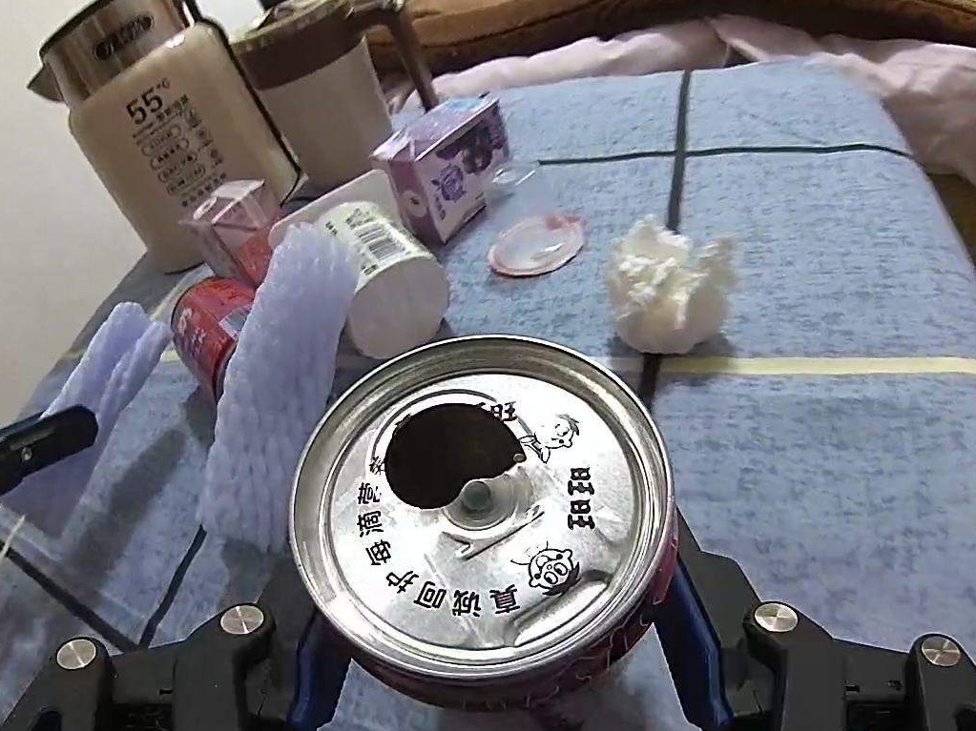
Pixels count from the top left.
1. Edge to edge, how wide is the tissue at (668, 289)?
43 mm
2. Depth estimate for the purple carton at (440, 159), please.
278 mm
